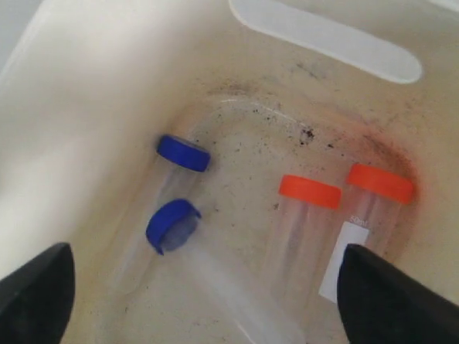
> The white label near (x=336, y=263): how far above or below the gripper axis, as the wrist camera sees it in inches?
Up by 0.4 in.
> How far should you strafe to line up with the white label near (x=336, y=263) in inches?
Right by 1.4 in.
> What's the distance from my viewpoint to the white label near (x=336, y=263) in inches?
4.3 in.
